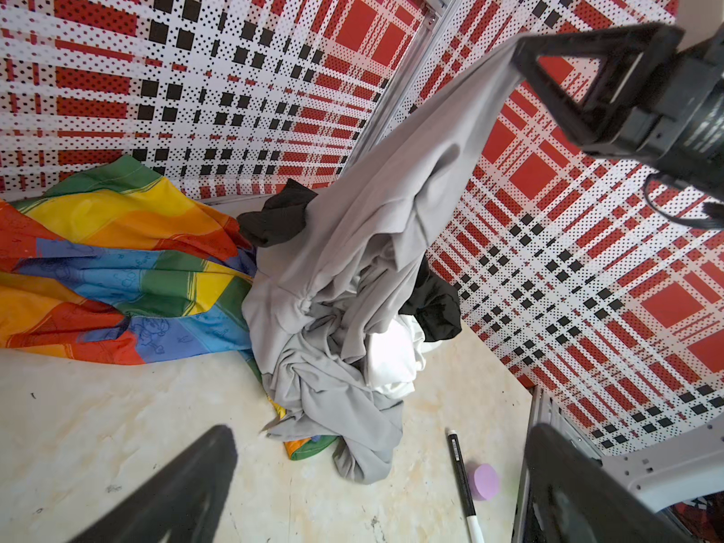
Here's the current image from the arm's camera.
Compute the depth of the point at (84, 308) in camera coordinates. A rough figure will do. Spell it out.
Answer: thirty-five centimetres
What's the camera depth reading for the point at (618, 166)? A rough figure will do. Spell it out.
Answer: fifty-five centimetres
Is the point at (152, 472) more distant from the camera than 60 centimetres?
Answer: no
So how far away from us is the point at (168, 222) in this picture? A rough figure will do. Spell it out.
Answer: forty-six centimetres
